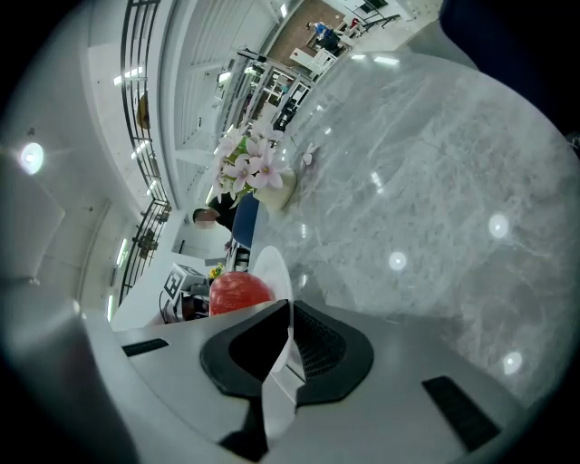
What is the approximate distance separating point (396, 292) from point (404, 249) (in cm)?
3.4

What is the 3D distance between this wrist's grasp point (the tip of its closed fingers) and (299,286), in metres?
0.10

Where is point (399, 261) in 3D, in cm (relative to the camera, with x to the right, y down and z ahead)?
(8.5, 2.1, 9.0)

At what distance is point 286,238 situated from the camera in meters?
0.28

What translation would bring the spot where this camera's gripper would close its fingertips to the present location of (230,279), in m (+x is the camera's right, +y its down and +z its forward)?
(-0.060, -0.003, 0.034)

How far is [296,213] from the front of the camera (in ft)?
0.87

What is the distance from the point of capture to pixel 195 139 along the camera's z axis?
286.2cm

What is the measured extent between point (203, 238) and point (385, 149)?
236.50 inches

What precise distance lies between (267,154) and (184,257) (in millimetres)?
3163

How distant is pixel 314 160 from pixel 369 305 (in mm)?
259

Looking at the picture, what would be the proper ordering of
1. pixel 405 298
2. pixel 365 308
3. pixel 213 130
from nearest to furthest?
pixel 405 298, pixel 365 308, pixel 213 130

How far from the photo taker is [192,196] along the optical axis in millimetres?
4401

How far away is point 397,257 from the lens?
0.303 feet

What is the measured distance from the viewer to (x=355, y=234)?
13.6 cm

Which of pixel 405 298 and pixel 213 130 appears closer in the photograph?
pixel 405 298

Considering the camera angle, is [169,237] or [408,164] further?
[169,237]

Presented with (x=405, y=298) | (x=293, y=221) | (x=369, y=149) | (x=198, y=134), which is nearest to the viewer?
(x=405, y=298)

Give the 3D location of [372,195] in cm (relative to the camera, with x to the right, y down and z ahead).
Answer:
(8.4, -4.1, 12.6)

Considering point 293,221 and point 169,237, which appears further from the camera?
point 169,237

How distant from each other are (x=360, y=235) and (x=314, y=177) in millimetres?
152

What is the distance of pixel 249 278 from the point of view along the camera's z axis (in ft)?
0.48

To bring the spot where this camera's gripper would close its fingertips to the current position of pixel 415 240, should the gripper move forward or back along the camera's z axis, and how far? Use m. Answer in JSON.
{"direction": "back", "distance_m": 0.024}

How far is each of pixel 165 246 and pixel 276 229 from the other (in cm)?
458.9

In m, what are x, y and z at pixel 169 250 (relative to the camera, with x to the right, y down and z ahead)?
(-3.520, 0.456, 3.180)

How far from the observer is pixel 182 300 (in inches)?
7.32

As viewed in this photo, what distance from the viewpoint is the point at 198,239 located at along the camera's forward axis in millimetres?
4830

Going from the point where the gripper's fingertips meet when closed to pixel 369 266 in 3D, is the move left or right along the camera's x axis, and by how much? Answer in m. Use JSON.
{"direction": "right", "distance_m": 0.078}
